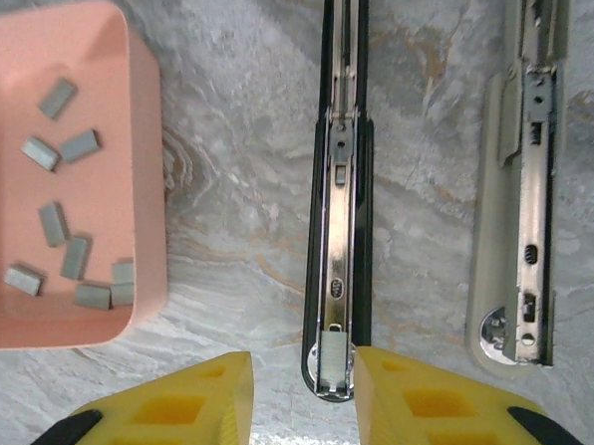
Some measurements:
In the actual world, the black stapler located at (338, 210) is how far from the point at (501, 118) (m)? 0.095
For the log: distance between the point at (79, 385) and the point at (419, 180) (m)? 0.237
Distance of the point at (189, 204) relative to the point at (346, 80) (m)? 0.115
Can you tell how far the black stapler located at (338, 210) is from the camera (m)? 0.189
